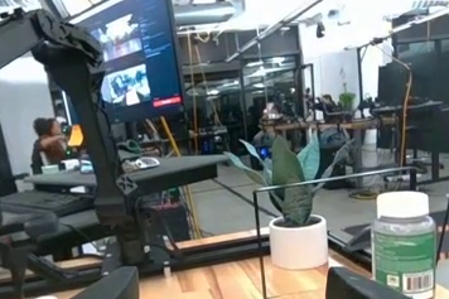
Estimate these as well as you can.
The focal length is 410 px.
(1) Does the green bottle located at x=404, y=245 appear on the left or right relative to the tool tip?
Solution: right
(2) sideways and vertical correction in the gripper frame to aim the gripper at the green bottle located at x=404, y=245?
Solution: 19.9 cm to the right; 12.3 cm down
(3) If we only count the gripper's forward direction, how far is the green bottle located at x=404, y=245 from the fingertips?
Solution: approx. 28.0 cm
